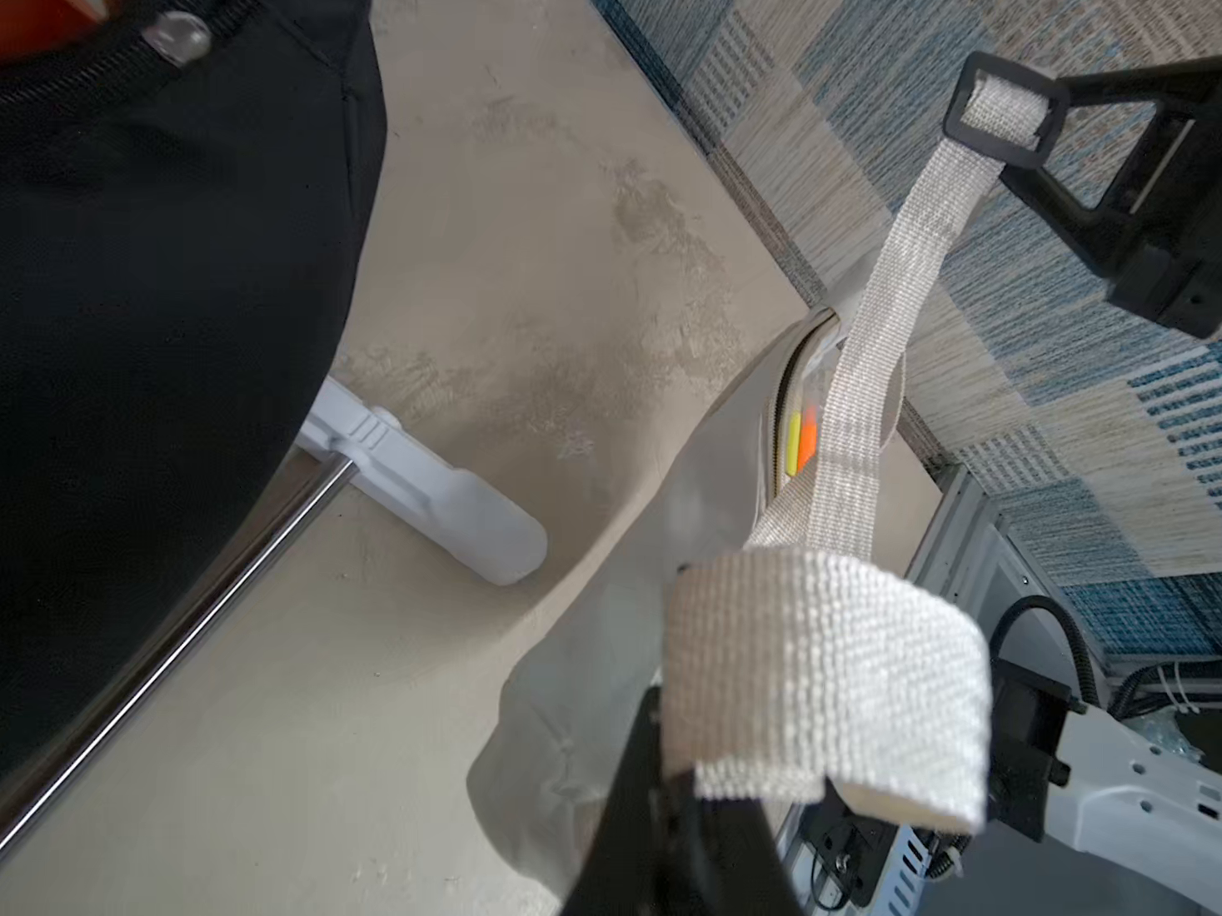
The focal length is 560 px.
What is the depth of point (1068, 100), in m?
0.202
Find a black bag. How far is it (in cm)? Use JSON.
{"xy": [147, 175], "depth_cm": 14.7}
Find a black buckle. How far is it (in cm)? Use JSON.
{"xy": [985, 64], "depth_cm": 20.6}
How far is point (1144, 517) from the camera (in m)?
0.560
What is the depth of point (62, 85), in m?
0.128
